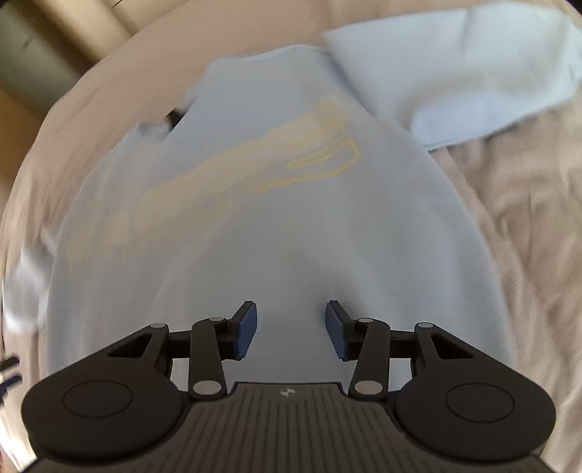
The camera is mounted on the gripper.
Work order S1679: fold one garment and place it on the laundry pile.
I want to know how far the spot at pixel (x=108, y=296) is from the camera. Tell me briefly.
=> Looks like 0.216 meters.
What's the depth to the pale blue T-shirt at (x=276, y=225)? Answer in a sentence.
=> It's about 0.189 meters away.
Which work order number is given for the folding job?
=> The work order number is S1679.
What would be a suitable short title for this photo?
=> Gripper above a pale blue garment
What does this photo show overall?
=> A pale blue-grey garment with a yellowish stripe across it is spread out on a pinkish-beige cloth that has a whitish pattern. Two black gripper fingers reach in from the bottom edge of the view.
